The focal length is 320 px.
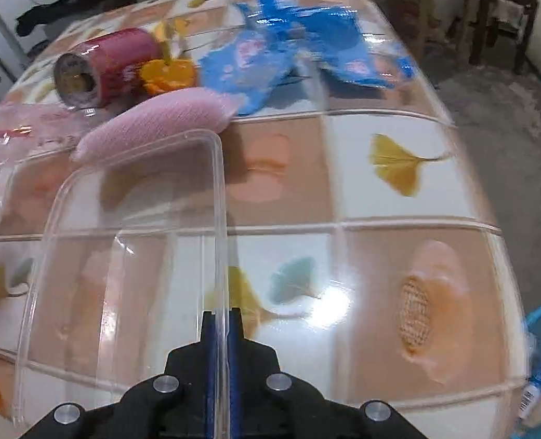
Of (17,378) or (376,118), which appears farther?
(376,118)

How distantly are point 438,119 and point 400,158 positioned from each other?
0.07 meters

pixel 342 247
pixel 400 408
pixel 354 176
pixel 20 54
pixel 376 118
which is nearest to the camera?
pixel 400 408

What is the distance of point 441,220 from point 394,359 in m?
0.09

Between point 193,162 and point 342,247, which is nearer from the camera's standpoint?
point 342,247

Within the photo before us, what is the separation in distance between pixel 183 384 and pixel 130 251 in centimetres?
13.3

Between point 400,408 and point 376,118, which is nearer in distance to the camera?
point 400,408

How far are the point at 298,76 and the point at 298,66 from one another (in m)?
0.02

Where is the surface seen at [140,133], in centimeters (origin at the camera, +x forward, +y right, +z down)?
(19.7, -8.5, -5.9)

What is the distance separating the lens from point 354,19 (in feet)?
0.87

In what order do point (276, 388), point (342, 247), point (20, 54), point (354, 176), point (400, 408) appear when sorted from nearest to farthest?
point (276, 388) → point (400, 408) → point (342, 247) → point (354, 176) → point (20, 54)

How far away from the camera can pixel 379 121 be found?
226mm

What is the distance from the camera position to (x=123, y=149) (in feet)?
0.66

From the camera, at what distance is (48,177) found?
0.787ft

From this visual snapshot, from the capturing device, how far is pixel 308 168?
0.683ft

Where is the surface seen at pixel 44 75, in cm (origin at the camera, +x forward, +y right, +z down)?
(38.3, -34.8, -24.5)

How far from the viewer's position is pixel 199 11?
40.3 cm

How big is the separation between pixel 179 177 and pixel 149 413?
0.580 ft

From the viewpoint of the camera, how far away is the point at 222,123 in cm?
21.0

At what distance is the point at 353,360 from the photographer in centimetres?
14.5

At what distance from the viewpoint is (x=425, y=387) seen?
5.22 inches

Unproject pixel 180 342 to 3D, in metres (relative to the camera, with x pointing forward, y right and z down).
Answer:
(0.156, -0.047, 0.065)

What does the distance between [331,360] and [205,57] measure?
30.5 centimetres
